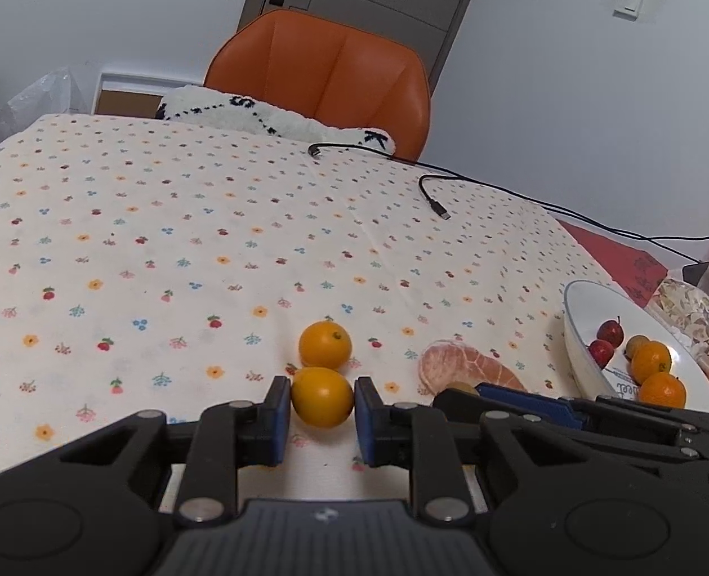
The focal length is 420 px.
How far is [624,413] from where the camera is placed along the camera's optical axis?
15.3cm

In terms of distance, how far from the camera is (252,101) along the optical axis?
0.746 metres

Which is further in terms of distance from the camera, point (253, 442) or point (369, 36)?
point (369, 36)

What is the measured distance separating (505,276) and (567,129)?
1010mm

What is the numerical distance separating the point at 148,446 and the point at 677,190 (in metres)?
1.133

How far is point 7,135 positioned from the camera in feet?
3.253

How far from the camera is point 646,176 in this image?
0.864 m

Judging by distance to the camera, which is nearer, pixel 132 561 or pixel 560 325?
pixel 132 561

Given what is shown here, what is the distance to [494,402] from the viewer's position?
16.2 cm

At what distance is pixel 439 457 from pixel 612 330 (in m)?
0.316

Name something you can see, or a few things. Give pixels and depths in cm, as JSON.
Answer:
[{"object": "table", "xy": [103, 226], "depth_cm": 22.7}]

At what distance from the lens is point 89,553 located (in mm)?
42

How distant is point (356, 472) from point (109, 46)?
1679 millimetres

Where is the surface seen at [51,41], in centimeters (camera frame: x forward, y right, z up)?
(105.9, -112.0, 94.0)

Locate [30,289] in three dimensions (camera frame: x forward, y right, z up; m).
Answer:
(0.166, -0.164, -0.001)

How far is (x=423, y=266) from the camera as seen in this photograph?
0.325m

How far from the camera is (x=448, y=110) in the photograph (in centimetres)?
162.9

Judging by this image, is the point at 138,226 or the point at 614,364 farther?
the point at 614,364
